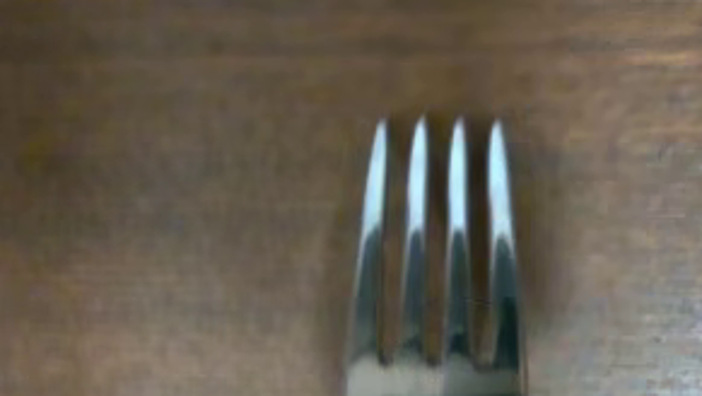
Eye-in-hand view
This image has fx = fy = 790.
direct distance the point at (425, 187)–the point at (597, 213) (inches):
1
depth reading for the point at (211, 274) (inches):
5
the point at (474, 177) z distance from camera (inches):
5
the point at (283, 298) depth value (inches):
5
